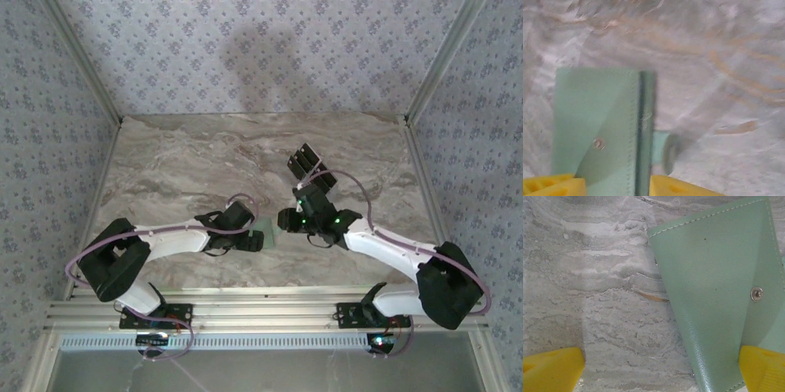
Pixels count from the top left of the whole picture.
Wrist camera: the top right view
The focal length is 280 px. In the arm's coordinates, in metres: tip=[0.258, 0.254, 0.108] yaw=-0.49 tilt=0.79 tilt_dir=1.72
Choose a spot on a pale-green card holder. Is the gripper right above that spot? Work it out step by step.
Pale-green card holder: pixel (600, 134)
Where the gripper would land: (694, 161)
Offset right in the picture ≈ -0.059 m
Offset up in the picture ≈ 0.017 m
Picture right, in the arm's axes = (cos(yaw), sin(yaw)) = (cos(-0.49), sin(-0.49)) = (0.882, -0.471)
Picture up, in the arm's axes = (-sin(yaw), cos(yaw)) = (0.471, 0.882)
Move = offset right × picture right + offset up × picture up = -0.059 × (0.882, -0.471) + 0.017 × (0.471, 0.882) = (-0.044, 0.043) m
New position = tip + move = (0.258, 0.254) + (-0.044, 0.043) = (0.214, 0.297) m
Distance to move = √((-0.044)² + 0.043²) = 0.062 m
Lined up (within 0.02 m)? 0.062 ≥ 0.02, so no
